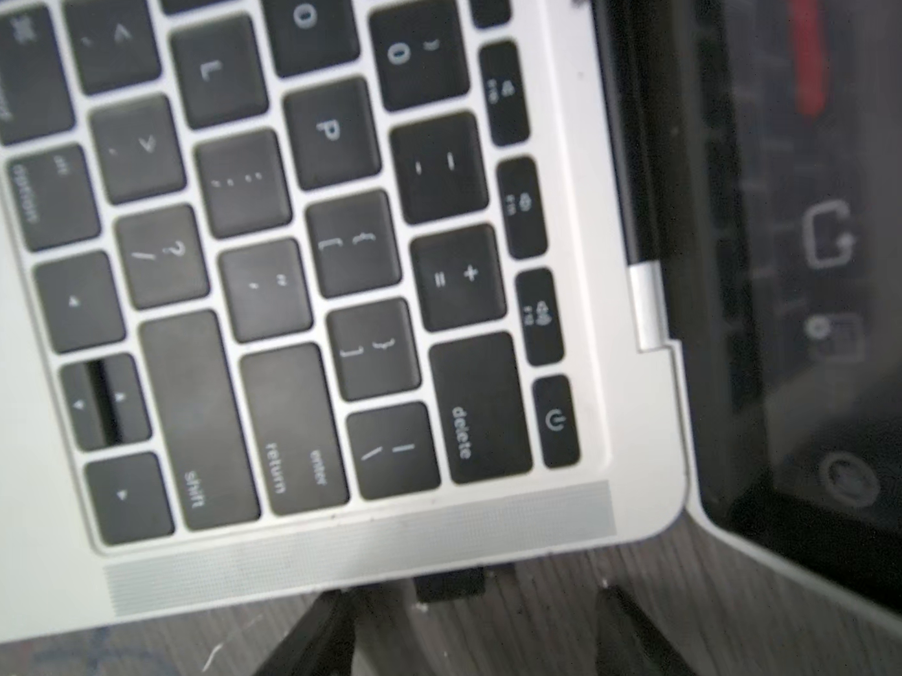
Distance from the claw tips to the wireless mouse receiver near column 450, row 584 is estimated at 1.1 centimetres.
